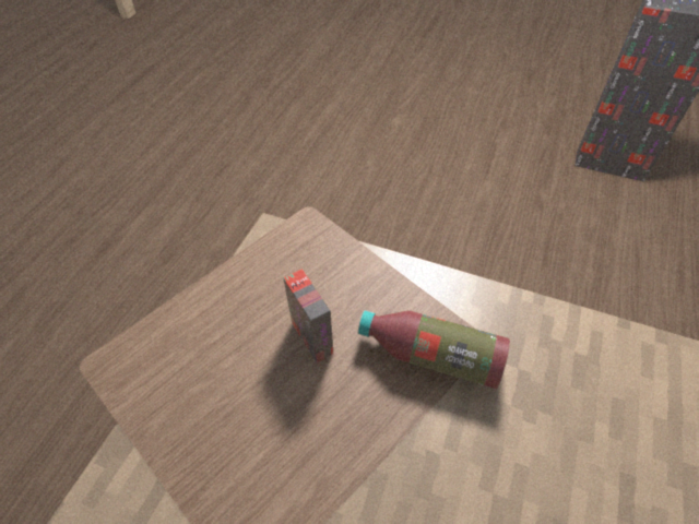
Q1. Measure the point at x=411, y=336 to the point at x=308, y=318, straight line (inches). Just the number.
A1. 4.7

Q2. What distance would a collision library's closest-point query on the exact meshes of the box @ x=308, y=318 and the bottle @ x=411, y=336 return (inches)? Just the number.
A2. 1.3

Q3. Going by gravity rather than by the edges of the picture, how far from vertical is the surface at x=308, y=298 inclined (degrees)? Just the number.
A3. 90

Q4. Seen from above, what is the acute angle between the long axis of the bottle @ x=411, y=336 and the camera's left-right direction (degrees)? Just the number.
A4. 19

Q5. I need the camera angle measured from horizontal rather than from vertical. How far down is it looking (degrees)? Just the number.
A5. 52

